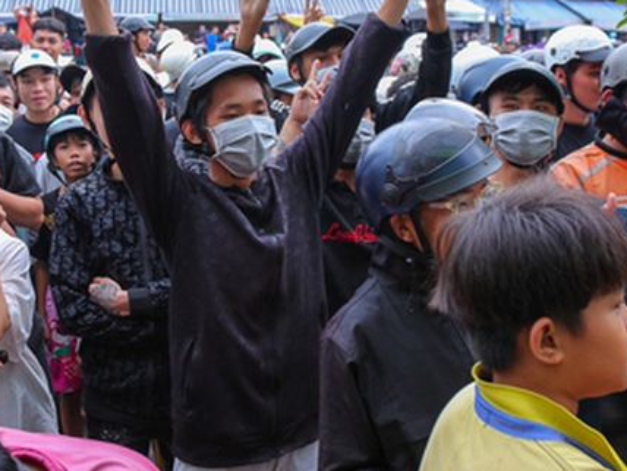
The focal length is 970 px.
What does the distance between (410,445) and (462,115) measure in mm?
924

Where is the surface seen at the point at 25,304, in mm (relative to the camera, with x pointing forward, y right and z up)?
(3374, -1006, -240)

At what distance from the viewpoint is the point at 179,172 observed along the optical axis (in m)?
2.74

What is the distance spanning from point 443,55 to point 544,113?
0.75m

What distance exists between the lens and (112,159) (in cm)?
347

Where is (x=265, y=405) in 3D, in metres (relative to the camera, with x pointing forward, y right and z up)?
(2.81, -0.14, -0.48)

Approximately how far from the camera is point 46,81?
220 inches

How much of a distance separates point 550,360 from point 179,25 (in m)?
31.1

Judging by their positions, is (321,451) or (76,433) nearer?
(321,451)

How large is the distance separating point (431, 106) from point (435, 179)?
1.65ft

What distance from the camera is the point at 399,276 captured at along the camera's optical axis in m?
2.25

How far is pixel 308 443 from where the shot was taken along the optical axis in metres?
2.98

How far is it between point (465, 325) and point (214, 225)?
1.22 m

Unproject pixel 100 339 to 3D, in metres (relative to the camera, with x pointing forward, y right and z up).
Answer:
(3.38, -0.74, -0.36)

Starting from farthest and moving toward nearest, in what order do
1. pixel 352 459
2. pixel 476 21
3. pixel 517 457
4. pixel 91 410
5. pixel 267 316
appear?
pixel 476 21 > pixel 91 410 > pixel 267 316 > pixel 352 459 > pixel 517 457

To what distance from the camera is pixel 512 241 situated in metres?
1.58

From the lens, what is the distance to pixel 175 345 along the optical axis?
112 inches

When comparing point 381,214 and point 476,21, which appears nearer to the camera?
point 381,214

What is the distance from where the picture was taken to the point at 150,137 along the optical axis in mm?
2601

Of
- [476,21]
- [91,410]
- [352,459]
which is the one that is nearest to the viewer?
[352,459]

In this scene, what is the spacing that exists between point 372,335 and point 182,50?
5291 mm

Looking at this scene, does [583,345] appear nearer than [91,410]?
Yes

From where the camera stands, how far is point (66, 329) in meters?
3.36
